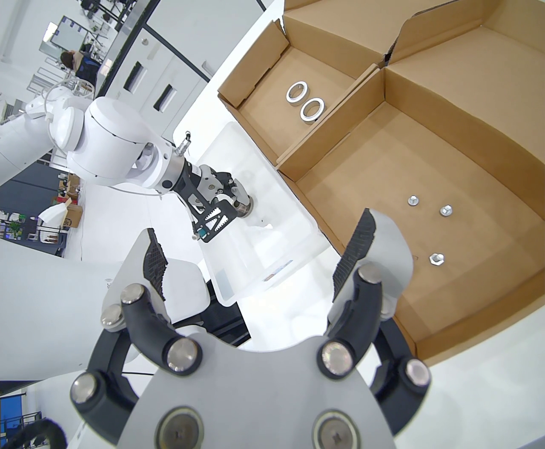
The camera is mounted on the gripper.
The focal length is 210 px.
| closer: the point at (238, 376) or the point at (199, 26) | The point at (238, 376) |
| the point at (187, 72) → the point at (86, 206) length | 168.1 inches |
| the point at (245, 142)/the point at (187, 72) closer to camera | The point at (245, 142) |
| camera range to the point at (454, 252) | 9.4 inches |
